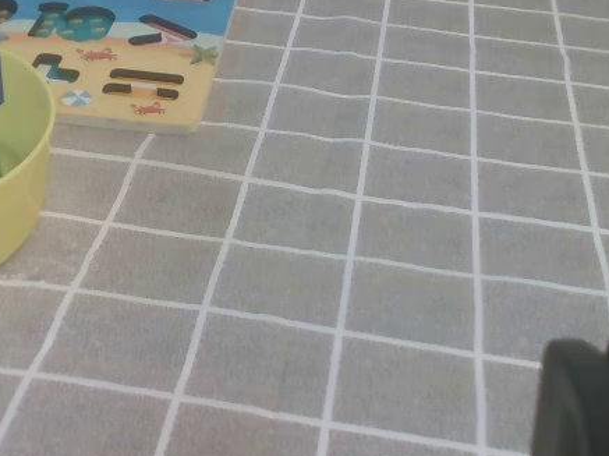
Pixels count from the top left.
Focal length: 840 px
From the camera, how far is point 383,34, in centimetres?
45.8 centimetres.
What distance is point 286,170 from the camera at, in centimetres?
35.9 centimetres.
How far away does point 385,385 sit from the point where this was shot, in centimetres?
27.4 centimetres.
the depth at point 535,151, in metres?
0.382 metres.
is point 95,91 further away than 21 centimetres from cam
Yes.
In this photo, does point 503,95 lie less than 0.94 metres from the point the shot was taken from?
Yes.
